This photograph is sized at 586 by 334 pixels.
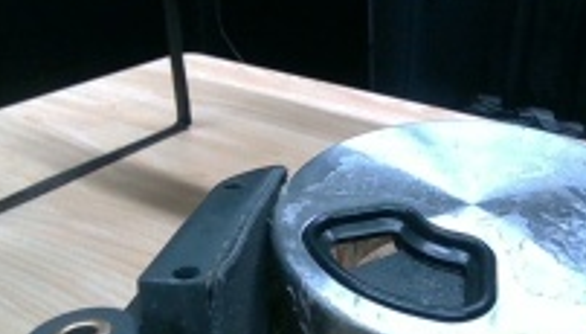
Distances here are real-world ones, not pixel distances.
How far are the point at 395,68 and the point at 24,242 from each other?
1336 millimetres

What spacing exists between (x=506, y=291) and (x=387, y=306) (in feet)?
0.046

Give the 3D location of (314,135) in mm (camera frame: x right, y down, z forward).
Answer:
(21, -28, 559)

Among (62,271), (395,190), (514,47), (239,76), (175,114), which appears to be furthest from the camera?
(514,47)

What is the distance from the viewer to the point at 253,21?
1770 mm

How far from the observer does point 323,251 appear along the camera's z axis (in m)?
0.079

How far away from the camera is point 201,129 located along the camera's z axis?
1.898ft

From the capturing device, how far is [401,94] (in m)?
1.699

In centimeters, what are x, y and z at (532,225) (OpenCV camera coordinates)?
(3.2, 0.8, 8.0)

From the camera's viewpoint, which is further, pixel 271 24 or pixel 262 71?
pixel 271 24

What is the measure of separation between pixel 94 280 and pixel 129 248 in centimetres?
3.3

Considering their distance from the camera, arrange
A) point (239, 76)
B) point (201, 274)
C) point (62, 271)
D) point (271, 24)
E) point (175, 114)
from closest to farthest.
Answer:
point (201, 274)
point (62, 271)
point (175, 114)
point (239, 76)
point (271, 24)

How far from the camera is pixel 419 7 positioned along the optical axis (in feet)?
5.186

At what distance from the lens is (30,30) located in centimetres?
137.0

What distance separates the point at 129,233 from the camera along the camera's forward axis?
0.430 metres

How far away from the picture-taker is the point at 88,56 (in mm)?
1492

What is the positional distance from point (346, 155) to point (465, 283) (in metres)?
0.033

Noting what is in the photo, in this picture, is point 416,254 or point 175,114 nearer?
point 416,254

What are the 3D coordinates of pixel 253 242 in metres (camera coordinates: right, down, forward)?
(-0.005, 0.010, 0.082)

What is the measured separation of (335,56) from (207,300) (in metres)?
1.624

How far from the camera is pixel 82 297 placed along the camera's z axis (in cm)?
37.2

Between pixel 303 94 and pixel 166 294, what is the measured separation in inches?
23.27
